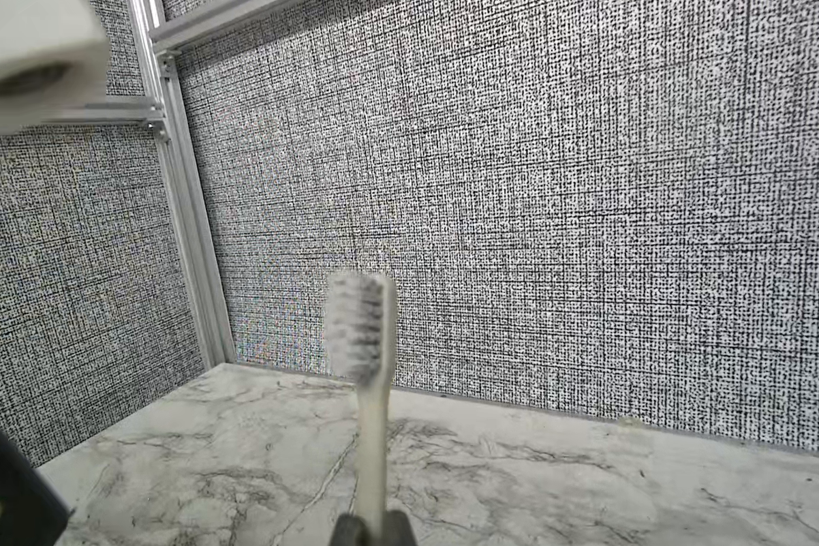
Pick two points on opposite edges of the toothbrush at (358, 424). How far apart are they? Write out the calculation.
True size ~ 4.1 cm
Edges: (356, 514), (362, 274)
Size in pixels = sqrt((362 - 356)**2 + (514 - 274)**2) = 240 px
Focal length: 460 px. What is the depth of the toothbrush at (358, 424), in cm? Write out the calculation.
Distance = focal length * true size / size in pixels = 460 * 4.1 / 240 = 7.9 cm
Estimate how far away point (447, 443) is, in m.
0.46
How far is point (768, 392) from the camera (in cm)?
38.7
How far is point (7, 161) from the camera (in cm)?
55.2
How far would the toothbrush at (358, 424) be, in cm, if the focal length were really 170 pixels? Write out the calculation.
Distance = focal length * true size / size in pixels = 170 * 4.1 / 240 = 2.9 cm
